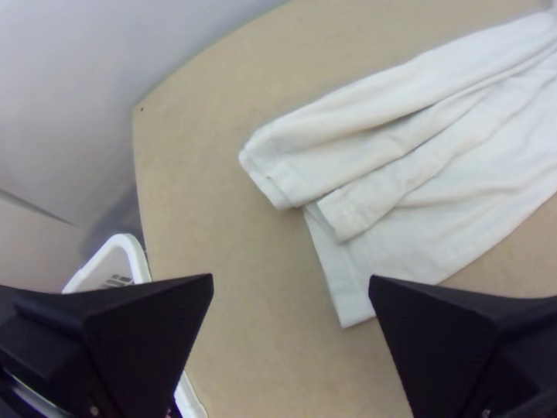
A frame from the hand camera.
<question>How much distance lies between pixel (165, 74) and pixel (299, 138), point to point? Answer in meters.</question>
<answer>0.336 m</answer>
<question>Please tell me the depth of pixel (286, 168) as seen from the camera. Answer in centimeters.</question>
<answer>21.0 cm</answer>
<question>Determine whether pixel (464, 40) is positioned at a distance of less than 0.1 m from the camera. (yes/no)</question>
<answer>No</answer>
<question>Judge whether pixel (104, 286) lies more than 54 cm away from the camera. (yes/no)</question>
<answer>No</answer>
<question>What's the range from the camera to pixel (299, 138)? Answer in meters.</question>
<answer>0.203 m</answer>
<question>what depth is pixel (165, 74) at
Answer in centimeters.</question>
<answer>39.1 cm</answer>
